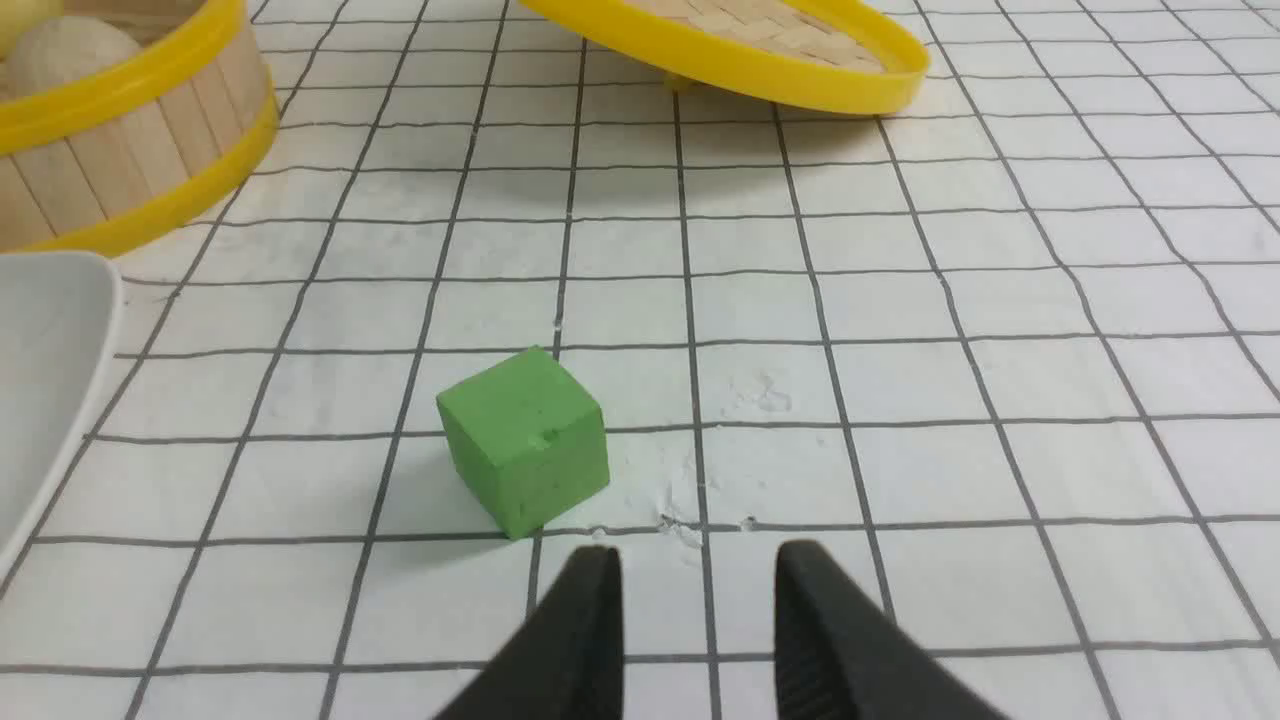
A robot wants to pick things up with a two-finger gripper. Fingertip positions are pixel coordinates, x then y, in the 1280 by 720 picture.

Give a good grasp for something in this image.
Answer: [[412, 520], [659, 451]]

